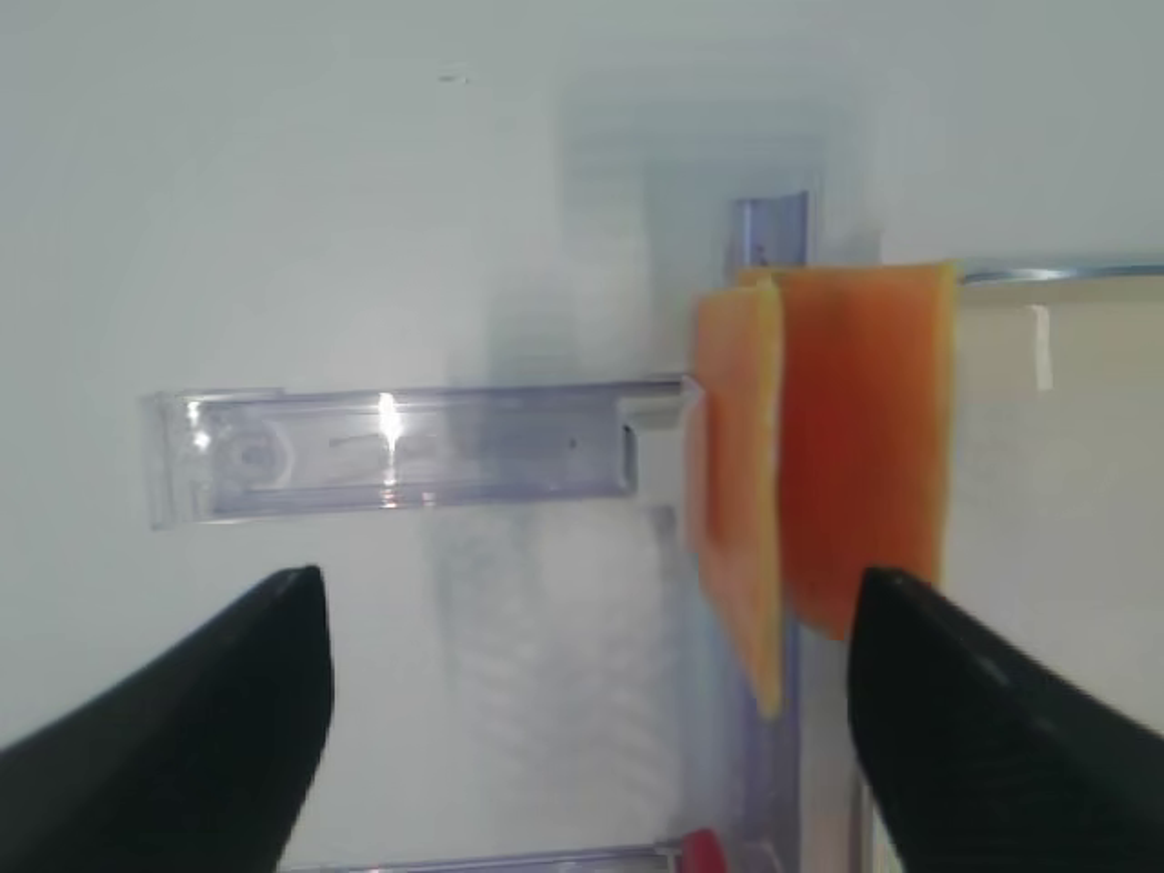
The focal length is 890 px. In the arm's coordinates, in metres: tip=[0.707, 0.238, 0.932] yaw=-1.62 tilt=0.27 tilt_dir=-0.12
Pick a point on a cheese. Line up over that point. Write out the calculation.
Cheese: pixel (864, 439)
Spot straight below the gripper: (573, 437)
Offset right in the picture ≈ 0.062 m
Offset up in the picture ≈ 0.011 m
Picture right, in the arm's axes = (cos(yaw), sin(yaw)) = (cos(-1.62), sin(-1.62)) = (-0.049, -0.999)
Picture up, in the arm's axes = (-sin(yaw), cos(yaw)) = (0.999, -0.049)
Move = offset right * picture right + offset up * picture up = 0.062 * (-0.049, -0.999) + 0.011 * (0.999, -0.049) = (0.008, -0.062) m
Goal = tip + move = (0.707, 0.238) + (0.008, -0.062) = (0.715, 0.176) m
Distance to move = sqrt(0.008^2 + (-0.062)^2) = 0.063 m
Lined up before the move (within 0.02 m)? 0.063 >= 0.02, so no
